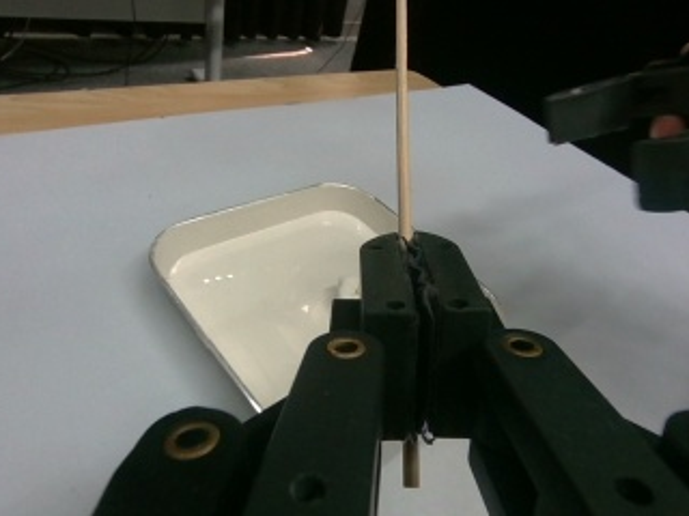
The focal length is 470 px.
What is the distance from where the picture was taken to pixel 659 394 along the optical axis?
26.2 centimetres

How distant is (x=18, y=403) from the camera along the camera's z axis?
18.2 centimetres

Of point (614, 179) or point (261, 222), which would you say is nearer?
point (261, 222)

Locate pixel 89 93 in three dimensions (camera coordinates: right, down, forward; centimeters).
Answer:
(-21.9, -14.2, 40.6)

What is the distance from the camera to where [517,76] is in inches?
36.24

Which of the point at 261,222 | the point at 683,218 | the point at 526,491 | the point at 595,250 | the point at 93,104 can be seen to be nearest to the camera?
the point at 526,491

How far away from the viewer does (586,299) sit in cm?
31.4

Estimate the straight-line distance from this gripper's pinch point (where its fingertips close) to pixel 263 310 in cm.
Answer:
14.1

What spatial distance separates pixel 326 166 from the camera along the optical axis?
14.35 inches

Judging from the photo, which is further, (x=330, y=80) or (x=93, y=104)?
(x=330, y=80)

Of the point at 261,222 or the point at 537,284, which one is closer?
the point at 261,222

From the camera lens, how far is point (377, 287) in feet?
0.280

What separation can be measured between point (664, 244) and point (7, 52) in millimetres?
1947

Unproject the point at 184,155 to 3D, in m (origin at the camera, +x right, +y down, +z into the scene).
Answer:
(-0.113, -0.072, 0.333)

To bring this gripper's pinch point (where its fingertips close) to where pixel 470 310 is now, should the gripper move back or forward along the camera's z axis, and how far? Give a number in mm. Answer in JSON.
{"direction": "back", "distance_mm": 37}

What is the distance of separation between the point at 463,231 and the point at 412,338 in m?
0.279

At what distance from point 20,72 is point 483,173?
171.6 cm

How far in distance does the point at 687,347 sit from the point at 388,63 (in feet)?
3.663

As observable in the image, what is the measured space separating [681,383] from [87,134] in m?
0.417

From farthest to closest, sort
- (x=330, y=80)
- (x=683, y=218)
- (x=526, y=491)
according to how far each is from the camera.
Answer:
(x=330, y=80) → (x=683, y=218) → (x=526, y=491)

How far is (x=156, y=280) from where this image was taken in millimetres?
242

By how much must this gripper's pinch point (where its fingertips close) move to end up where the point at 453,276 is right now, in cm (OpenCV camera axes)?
(0.6, -0.3, -2.6)

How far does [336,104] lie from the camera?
45.6cm

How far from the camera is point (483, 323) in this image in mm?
75

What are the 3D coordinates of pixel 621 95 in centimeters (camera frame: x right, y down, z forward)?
(13.2, -7.8, 21.6)

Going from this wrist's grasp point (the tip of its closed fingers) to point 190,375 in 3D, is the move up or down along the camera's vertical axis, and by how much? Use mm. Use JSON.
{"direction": "down", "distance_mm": 45}
